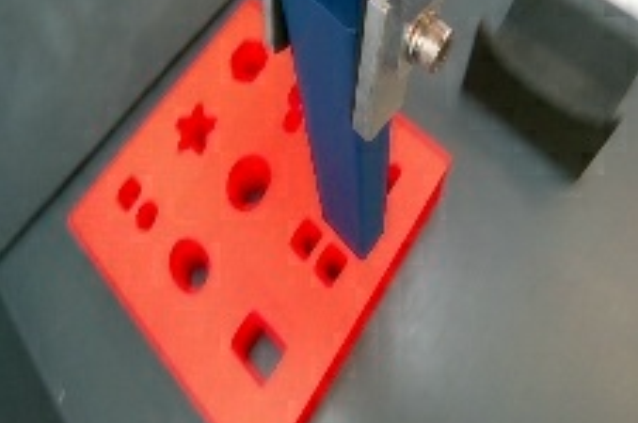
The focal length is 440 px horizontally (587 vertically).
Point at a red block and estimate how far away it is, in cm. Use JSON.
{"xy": [210, 229], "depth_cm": 35.5}
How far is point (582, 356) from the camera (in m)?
0.336
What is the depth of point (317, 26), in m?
0.137
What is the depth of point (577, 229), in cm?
37.1
